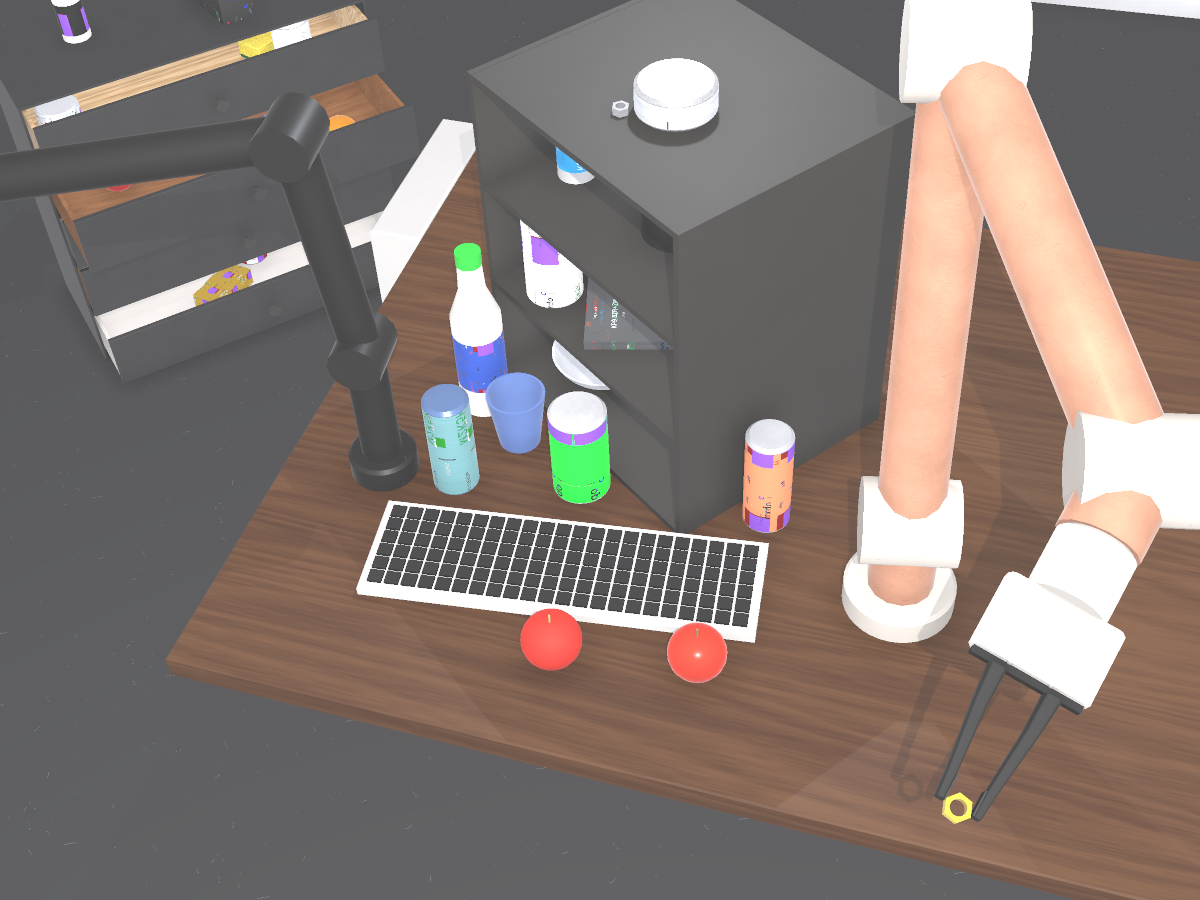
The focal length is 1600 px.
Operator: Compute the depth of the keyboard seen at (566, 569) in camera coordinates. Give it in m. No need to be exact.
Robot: 1.7 metres
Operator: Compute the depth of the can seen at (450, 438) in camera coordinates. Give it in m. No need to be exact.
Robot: 1.8 metres
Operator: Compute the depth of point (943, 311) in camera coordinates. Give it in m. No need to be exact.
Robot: 1.4 metres
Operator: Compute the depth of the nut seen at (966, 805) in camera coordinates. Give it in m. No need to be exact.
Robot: 1.2 metres
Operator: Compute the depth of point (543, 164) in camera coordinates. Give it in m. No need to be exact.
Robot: 1.8 metres
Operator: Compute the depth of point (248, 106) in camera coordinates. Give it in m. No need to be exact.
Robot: 3.1 metres
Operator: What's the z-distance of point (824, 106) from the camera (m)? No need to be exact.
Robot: 1.6 metres
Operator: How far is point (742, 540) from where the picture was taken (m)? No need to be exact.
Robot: 1.8 metres
